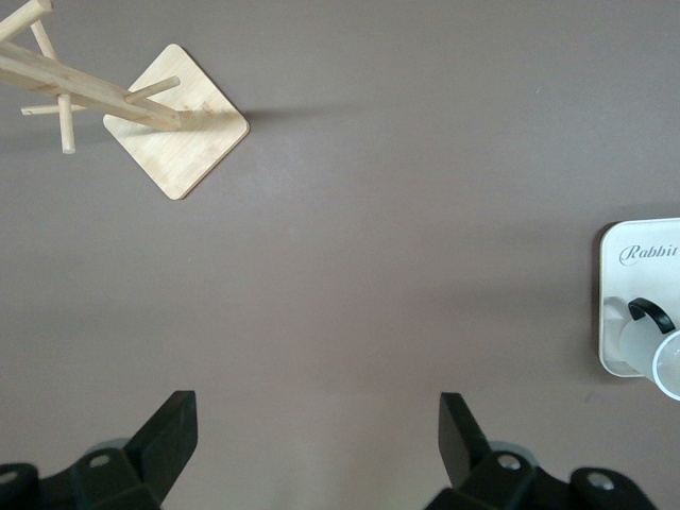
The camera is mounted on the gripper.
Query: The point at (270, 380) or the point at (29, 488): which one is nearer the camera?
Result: That's the point at (29, 488).
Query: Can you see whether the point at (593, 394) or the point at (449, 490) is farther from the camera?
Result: That would be the point at (593, 394).
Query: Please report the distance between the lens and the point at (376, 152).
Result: That's 57.3 centimeters.
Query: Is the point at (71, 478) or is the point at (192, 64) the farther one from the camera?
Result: That would be the point at (192, 64).
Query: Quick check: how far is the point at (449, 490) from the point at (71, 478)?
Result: Around 9.0 centimeters.
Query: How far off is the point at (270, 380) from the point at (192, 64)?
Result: roughly 47.7 centimeters
